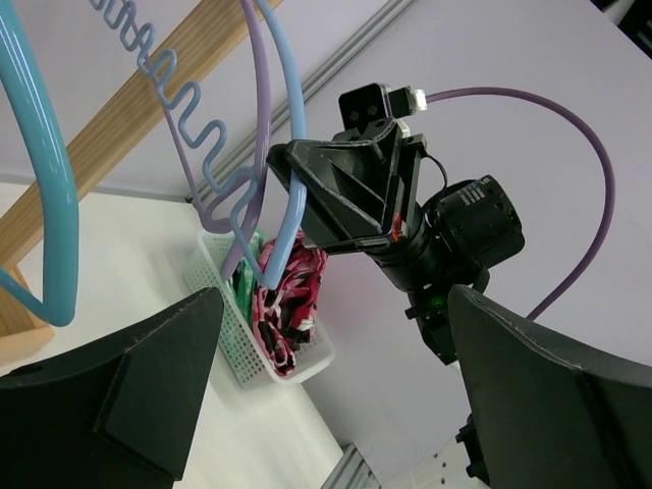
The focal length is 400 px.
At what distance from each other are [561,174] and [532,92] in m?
0.17

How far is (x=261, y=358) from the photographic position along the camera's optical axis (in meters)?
0.69

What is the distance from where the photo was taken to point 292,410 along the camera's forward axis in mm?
829

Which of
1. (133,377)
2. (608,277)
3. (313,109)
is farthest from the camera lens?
(313,109)

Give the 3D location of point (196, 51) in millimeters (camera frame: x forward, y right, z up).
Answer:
(350, -120, 172)

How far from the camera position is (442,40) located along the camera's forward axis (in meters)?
0.82

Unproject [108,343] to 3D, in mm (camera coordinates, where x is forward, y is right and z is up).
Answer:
(92, -52, -23)

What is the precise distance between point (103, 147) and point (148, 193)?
0.54m

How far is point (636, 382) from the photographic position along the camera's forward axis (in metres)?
0.06

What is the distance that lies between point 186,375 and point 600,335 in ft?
2.70

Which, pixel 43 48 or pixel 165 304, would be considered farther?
pixel 165 304

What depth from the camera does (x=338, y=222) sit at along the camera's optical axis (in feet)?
0.82

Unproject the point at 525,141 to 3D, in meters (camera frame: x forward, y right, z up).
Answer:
(0.765, 0.376, 0.201)

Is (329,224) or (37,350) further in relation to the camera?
(37,350)

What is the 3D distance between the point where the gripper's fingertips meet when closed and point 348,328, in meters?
0.79

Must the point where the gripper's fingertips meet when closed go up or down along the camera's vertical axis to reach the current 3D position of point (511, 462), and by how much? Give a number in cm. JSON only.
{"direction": "down", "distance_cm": 3.4}

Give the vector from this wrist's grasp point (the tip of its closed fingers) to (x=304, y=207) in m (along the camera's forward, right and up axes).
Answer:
(0.077, -0.016, 0.041)

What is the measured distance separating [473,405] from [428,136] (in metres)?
0.78

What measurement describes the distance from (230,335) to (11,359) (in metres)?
0.34

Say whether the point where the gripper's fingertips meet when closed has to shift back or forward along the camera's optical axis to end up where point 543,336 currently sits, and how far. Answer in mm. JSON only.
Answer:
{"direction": "back", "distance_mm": 56}

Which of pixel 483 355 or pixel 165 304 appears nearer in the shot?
pixel 483 355

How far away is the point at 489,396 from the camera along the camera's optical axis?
110 millimetres

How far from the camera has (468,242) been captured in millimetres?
339

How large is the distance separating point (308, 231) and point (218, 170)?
0.82 m

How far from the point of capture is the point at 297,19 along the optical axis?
0.73 m

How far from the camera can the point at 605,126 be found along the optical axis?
0.71 m

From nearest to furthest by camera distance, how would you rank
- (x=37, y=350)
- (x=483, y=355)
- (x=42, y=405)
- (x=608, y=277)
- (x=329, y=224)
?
(x=42, y=405)
(x=483, y=355)
(x=329, y=224)
(x=37, y=350)
(x=608, y=277)
